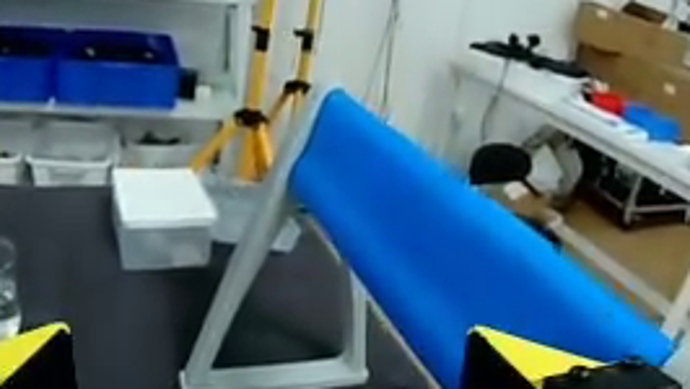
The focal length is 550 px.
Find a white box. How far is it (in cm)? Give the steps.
Location: (167, 219)
Edge pixels: (115, 220), (216, 220)
Span in the image = 216 - 115 = 101 px
Real span ≈ 10.9 cm
Depth = focal length * real span / span in the image = 550 * 10.9 / 101 = 59.4 cm
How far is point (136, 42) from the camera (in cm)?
217.8
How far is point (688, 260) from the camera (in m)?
2.380
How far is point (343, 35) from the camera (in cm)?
258.2
